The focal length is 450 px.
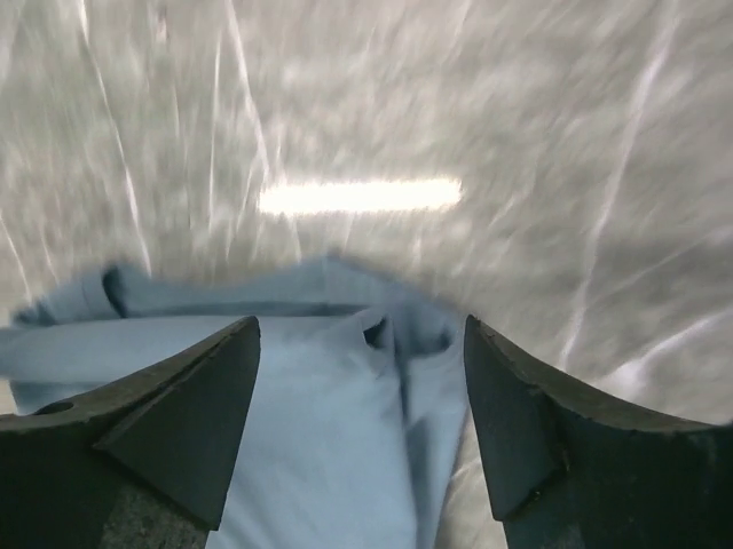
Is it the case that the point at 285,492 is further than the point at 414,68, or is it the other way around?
the point at 285,492

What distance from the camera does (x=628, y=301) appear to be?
18.7 centimetres

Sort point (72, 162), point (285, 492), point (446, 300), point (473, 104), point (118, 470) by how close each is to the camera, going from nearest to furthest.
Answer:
1. point (118, 470)
2. point (473, 104)
3. point (446, 300)
4. point (285, 492)
5. point (72, 162)

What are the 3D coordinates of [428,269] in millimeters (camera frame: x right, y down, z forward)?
(25, -1, 215)

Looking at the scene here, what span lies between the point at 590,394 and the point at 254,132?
20.7 centimetres

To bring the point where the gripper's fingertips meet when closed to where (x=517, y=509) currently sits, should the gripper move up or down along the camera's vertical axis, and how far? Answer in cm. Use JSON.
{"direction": "down", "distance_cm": 2.9}

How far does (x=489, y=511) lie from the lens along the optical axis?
8.93 inches

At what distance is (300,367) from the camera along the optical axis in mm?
222

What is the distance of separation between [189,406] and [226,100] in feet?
0.627

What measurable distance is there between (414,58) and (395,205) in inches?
2.59

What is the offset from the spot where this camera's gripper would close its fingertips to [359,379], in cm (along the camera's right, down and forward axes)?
(-0.3, 3.2, 6.4)

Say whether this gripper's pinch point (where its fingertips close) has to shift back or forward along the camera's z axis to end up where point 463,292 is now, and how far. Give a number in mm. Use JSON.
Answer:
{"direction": "forward", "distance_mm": 62}

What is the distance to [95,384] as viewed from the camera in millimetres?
267

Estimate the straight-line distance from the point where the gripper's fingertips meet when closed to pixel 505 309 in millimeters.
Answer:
86

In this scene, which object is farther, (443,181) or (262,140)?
(262,140)

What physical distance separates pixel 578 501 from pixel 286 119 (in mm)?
211

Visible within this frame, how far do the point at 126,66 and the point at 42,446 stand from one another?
26.8 centimetres

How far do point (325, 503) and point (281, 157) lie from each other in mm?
190

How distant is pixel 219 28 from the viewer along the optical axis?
0.232m

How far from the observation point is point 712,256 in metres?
0.174

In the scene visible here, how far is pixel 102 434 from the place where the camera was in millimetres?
65

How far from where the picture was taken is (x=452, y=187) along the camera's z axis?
0.671ft

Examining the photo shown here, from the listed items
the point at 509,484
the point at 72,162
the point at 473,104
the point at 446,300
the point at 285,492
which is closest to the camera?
the point at 509,484

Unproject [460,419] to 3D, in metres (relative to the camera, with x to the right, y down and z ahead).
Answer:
(0.042, 0.073, 0.222)

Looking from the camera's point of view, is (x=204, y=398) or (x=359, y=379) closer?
(x=204, y=398)

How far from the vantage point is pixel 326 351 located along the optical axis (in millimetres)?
214

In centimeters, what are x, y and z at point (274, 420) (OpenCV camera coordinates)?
(-5.5, 8.0, 24.4)
